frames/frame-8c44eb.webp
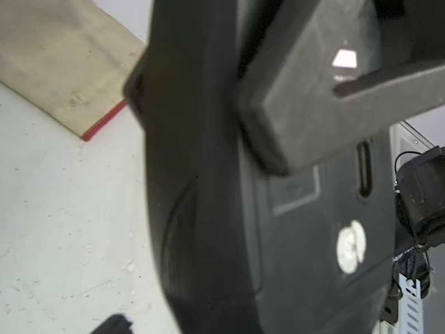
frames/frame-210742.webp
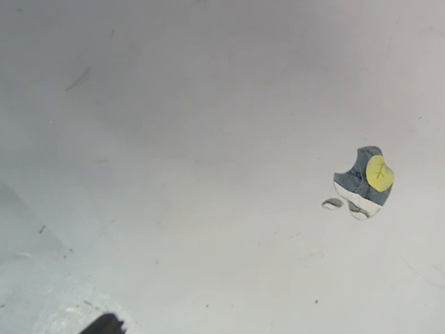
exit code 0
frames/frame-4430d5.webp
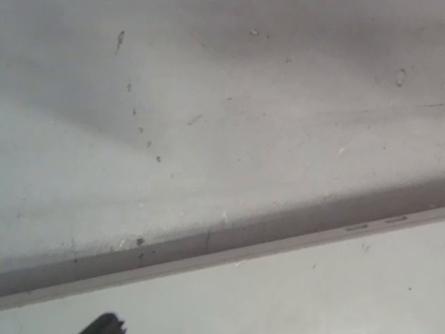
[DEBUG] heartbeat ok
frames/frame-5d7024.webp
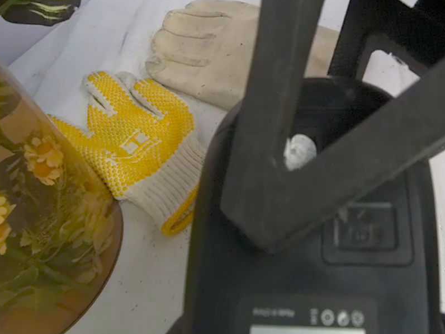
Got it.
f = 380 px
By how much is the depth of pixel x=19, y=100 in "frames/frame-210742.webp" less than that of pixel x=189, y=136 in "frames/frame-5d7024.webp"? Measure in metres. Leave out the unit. 0.228
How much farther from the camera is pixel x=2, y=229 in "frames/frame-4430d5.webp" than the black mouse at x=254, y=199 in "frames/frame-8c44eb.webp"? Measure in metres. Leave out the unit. 0.096
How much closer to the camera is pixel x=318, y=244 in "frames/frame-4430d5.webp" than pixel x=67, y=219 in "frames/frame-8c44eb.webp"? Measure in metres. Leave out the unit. 0.205
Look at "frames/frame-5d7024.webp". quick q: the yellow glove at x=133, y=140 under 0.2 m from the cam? no
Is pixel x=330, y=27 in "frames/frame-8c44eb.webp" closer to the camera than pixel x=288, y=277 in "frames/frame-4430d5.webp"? yes
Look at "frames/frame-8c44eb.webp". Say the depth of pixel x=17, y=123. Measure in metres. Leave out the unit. 0.360
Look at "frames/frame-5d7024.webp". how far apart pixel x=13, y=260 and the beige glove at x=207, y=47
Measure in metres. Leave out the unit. 0.258
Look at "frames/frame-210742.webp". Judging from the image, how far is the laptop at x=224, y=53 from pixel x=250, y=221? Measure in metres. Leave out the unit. 0.067
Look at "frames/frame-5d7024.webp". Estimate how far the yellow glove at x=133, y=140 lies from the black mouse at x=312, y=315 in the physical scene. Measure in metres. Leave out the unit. 0.345
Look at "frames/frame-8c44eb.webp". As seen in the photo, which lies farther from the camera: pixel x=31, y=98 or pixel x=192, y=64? pixel x=31, y=98
